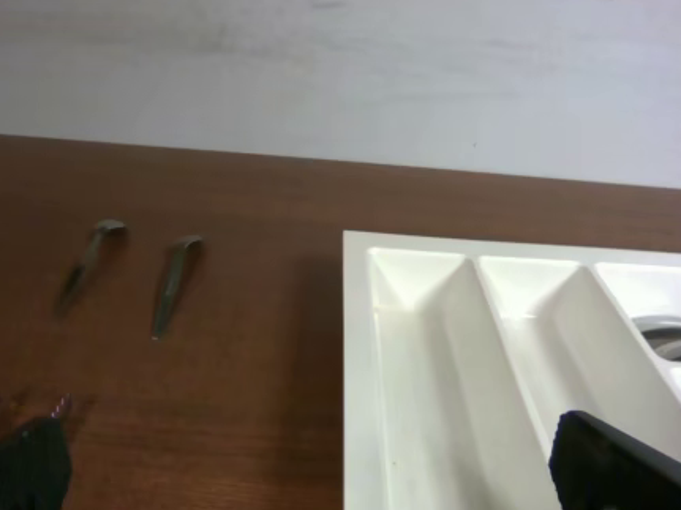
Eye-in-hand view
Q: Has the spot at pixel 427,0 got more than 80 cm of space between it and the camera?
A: No.
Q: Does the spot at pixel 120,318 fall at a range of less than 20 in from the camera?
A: Yes.
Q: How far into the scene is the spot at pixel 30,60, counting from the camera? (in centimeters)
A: The spot at pixel 30,60 sits about 57.2 cm away.
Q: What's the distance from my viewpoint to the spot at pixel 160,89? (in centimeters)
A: Close to 58.5 cm.
